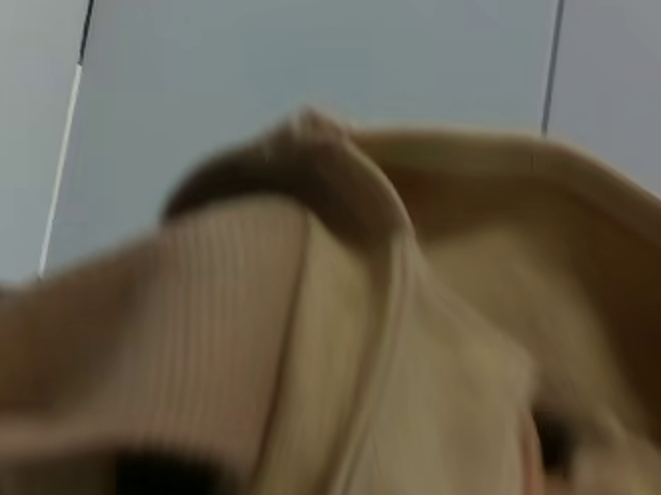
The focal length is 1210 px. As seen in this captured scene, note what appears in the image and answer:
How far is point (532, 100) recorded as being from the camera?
630mm

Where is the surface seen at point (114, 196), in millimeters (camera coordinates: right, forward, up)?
(-151, 837, 36)

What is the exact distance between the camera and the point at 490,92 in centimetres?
64.7

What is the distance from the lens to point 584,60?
0.616 meters

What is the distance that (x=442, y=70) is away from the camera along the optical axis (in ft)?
2.205

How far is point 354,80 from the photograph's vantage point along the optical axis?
713 millimetres

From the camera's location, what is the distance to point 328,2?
2.447 ft

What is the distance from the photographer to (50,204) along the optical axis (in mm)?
885

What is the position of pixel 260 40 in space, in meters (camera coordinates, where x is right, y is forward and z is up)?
(-0.045, 0.777, 0.133)

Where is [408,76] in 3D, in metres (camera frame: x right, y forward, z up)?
(0.044, 0.687, 0.097)

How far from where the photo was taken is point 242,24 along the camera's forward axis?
0.793 m

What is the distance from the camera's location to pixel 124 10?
2.896 feet
